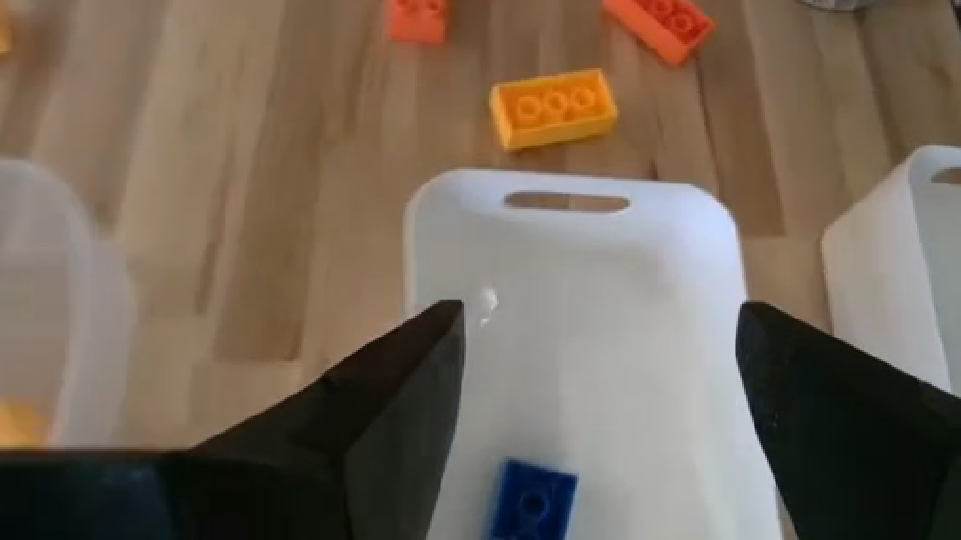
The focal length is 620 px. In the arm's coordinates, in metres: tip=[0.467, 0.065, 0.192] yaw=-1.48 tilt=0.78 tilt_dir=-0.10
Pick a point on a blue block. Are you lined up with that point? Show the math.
Blue block: pixel (528, 527)
Where the gripper would land, going straight down: (501, 436)
Offset right in the image ~ 0.011 m
Offset up in the image ~ -0.038 m
Image right, in the arm's axes = (cos(yaw), sin(yaw)) = (cos(-1.48), sin(-1.48)) = (0.091, -0.996)
Image up, in the arm's axes = (-sin(yaw), cos(yaw)) = (0.996, 0.091)
Move = offset right * image right + offset up * image up = 0.011 * (0.091, -0.996) + (-0.038) * (0.996, 0.091) = (-0.037, -0.014) m
Goal = tip + move = (0.467, 0.065) + (-0.037, -0.014) = (0.430, 0.051) m
Distance to move = sqrt((-0.037)**2 + (-0.014)**2) = 0.040 m
Lined up (within 0.02 m)? 0.040 >= 0.02, so no
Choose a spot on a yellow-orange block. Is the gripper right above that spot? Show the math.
Yellow-orange block: pixel (554, 109)
Where the gripper would land, going straight down: (501, 436)
Offset right in the image ~ 0.023 m
Offset up in the image ~ 0.173 m
Image right, in the arm's axes = (cos(yaw), sin(yaw)) = (cos(-1.48), sin(-1.48)) = (0.091, -0.996)
Image up, in the arm's axes = (-sin(yaw), cos(yaw)) = (0.996, 0.091)
Move = offset right * image right + offset up * image up = 0.023 * (0.091, -0.996) + 0.173 * (0.996, 0.091) = (0.174, -0.007) m
Goal = tip + move = (0.467, 0.065) + (0.174, -0.007) = (0.641, 0.058) m
Distance to move = sqrt(0.174**2 + (-0.007)**2) = 0.174 m
Lined up (within 0.02 m)? 0.174 >= 0.02, so no
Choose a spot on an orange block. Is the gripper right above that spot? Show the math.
Orange block: pixel (668, 21)
Where the gripper would land, going straight down: (501, 436)
Offset right in the image ~ 0.093 m
Offset up in the image ~ 0.242 m
Image right, in the arm's axes = (cos(yaw), sin(yaw)) = (cos(-1.48), sin(-1.48)) = (0.091, -0.996)
Image up, in the arm's axes = (-sin(yaw), cos(yaw)) = (0.996, 0.091)
Move = offset right * image right + offset up * image up = 0.093 * (0.091, -0.996) + 0.242 * (0.996, 0.091) = (0.249, -0.071) m
Goal = tip + move = (0.467, 0.065) + (0.249, -0.071) = (0.716, -0.006) m
Distance to move = sqrt(0.249**2 + (-0.071)**2) = 0.259 m
Lined up (within 0.02 m)? 0.259 >= 0.02, so no
